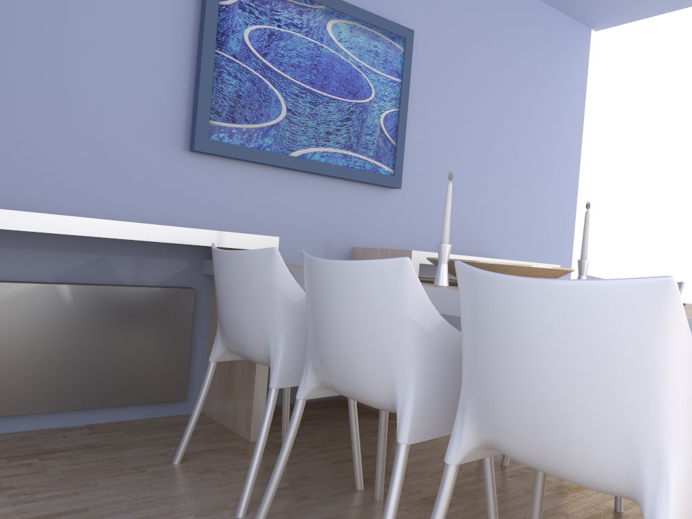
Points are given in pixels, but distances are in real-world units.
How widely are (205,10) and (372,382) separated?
1947 mm

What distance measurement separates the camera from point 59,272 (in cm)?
239

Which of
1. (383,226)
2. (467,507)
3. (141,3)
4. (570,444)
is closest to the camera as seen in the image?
(570,444)

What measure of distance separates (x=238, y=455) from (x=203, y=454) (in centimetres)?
13

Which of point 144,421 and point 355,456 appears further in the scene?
point 144,421

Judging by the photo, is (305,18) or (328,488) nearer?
(328,488)

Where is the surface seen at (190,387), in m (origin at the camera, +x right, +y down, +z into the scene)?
(-0.71, 0.59, 2.76)

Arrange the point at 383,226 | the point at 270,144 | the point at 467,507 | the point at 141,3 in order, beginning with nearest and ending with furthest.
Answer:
the point at 467,507
the point at 141,3
the point at 270,144
the point at 383,226

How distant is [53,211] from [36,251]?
6.6 inches

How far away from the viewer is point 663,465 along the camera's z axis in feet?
3.08

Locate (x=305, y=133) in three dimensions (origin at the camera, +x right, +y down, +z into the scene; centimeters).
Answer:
(-20, -63, 299)

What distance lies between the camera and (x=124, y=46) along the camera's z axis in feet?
8.19

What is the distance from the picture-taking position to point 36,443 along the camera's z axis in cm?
221

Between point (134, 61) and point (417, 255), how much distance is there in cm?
155

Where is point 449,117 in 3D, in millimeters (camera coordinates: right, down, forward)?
(639, -883, 3719)

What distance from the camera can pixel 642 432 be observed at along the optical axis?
0.95 meters

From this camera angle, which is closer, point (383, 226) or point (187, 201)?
point (187, 201)

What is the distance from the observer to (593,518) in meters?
1.94

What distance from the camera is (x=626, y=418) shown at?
3.14 feet

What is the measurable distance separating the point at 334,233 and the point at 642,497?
7.83ft

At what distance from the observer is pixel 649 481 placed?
95 cm

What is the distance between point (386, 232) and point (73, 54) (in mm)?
1823

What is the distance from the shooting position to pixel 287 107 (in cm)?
292
